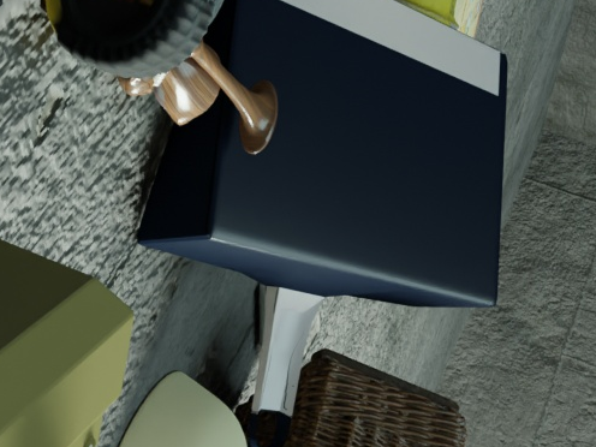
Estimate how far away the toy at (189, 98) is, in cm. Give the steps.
Edges: (128, 78), (255, 154)
True size ≈ 7.1 cm
Size in the image = √((255 - 128)² + (154 - 78)²) = 148 px
Focal length ≈ 1100 px
Depth = focal length · true size / size in the image = 1100 · 7.1 / 148 = 52.8 cm
